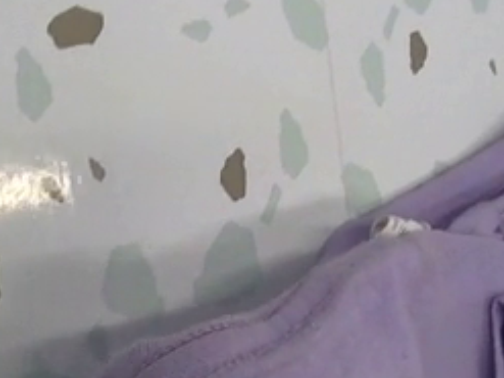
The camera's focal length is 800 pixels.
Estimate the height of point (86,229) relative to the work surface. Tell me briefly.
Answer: It's 0.0cm up.
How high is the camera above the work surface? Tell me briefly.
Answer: It's 15.2cm up.
